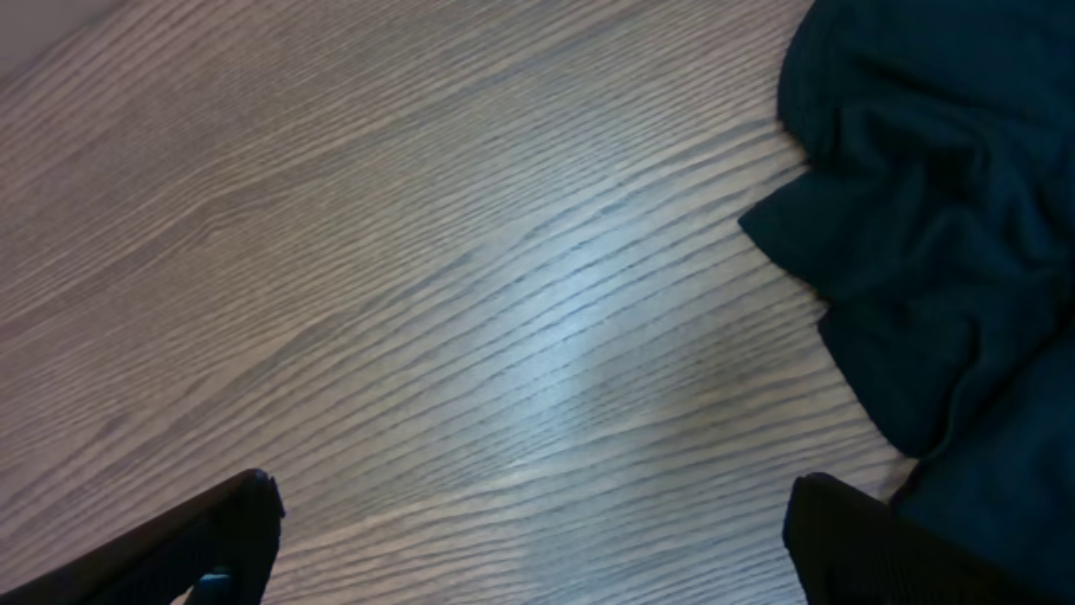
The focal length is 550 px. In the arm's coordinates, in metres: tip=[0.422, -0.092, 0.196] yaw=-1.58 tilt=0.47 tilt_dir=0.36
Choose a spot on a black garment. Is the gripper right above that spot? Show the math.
Black garment: pixel (919, 226)
Where the gripper would land: (602, 366)
Offset right in the image ≈ 0.144 m
Offset up in the image ≈ 0.070 m
Image right, in the arm's axes = (cos(yaw), sin(yaw)) = (cos(-1.58), sin(-1.58)) = (-0.009, -1.000)
Image up, in the arm's axes = (-sin(yaw), cos(yaw)) = (1.000, -0.009)
Move = offset right × image right + offset up × image up = 0.144 × (-0.009, -1.000) + 0.070 × (1.000, -0.009) = (0.069, -0.145) m
New position = tip + move = (0.422, -0.092) + (0.069, -0.145) = (0.491, -0.237) m
Length of the move = √(0.069² + (-0.145)²) = 0.161 m
Lined up (within 0.02 m)? 0.161 ≥ 0.02, so no
